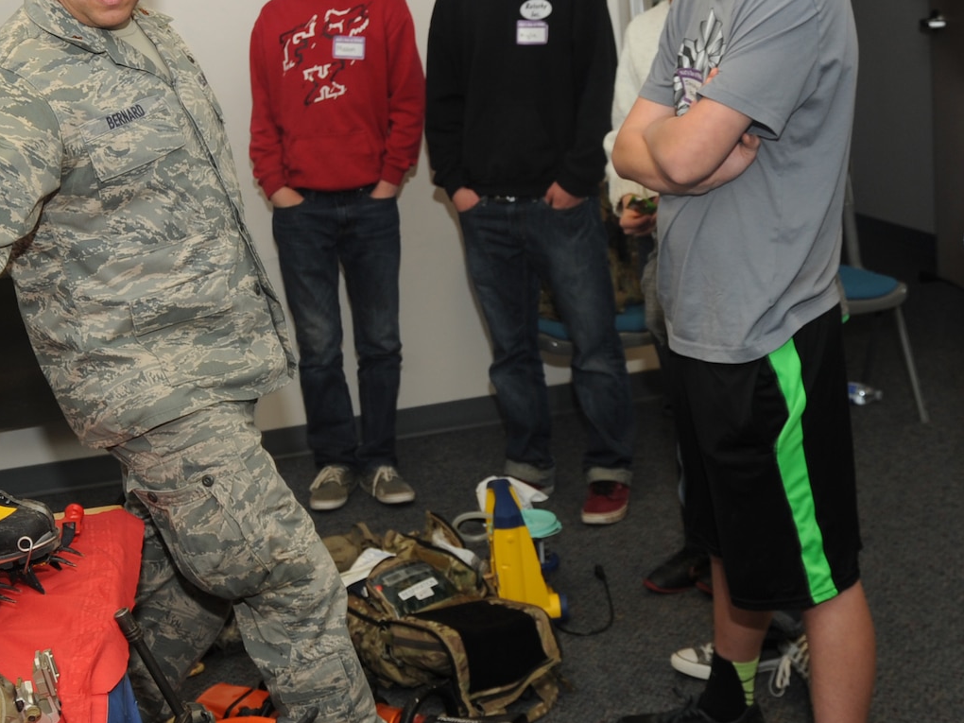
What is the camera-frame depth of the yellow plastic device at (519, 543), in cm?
299.2
